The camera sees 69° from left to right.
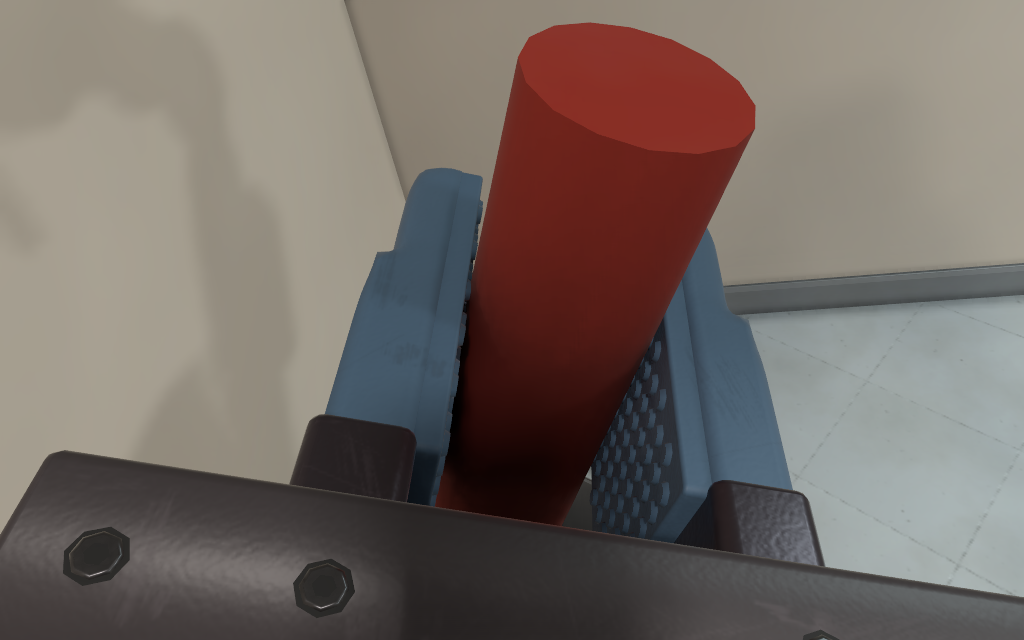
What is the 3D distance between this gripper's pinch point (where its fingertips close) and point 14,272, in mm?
635

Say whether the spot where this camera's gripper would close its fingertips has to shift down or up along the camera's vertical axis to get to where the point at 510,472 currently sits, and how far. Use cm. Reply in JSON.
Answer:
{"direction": "down", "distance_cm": 3.0}

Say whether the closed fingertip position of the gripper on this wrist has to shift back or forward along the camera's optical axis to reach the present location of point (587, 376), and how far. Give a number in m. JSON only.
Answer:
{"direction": "back", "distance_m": 0.036}

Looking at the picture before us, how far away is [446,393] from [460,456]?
1.28 inches

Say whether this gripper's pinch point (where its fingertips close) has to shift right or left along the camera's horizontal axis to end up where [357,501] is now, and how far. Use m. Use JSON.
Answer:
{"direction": "left", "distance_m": 0.019}

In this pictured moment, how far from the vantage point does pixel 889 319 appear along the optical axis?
1933mm

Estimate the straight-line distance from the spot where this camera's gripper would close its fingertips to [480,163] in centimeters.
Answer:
164.0

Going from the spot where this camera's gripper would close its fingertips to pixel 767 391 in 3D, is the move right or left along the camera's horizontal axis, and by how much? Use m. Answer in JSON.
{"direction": "right", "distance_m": 0.027}

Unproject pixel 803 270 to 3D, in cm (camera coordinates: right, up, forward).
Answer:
(74.8, 12.7, 191.8)

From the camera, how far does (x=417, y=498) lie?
8.7cm

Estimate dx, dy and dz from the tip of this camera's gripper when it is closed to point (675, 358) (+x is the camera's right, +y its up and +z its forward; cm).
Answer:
(1.6, -1.2, -3.5)

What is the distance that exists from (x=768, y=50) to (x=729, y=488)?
5.280 feet

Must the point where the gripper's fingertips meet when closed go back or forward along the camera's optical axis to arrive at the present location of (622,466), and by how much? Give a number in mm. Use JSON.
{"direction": "back", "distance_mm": 24}

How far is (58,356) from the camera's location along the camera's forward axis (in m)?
0.654

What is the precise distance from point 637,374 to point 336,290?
1.257m

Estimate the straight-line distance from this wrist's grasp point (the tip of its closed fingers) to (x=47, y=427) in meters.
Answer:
0.651

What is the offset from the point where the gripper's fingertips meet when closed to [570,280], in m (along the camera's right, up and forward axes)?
(0.001, -0.003, -0.048)

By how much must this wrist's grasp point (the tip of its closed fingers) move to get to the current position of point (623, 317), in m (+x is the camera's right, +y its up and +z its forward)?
(0.008, -0.007, -0.044)

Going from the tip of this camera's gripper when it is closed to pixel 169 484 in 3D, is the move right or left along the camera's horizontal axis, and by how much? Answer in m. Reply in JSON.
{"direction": "left", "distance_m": 0.035}

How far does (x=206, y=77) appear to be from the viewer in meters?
0.934
